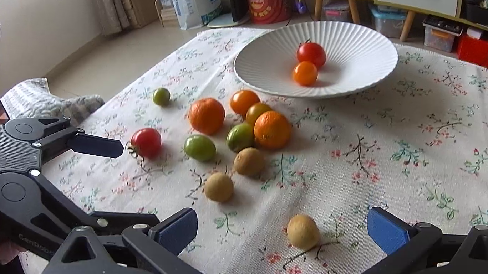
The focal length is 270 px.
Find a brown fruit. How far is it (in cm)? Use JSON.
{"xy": [303, 232], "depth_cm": 18.8}
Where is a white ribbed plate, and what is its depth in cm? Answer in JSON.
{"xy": [359, 48], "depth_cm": 34.9}
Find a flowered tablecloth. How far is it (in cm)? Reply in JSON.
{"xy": [445, 155], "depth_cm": 23.8}
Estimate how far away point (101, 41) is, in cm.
186.1
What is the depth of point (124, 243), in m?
0.07
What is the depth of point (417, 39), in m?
1.09
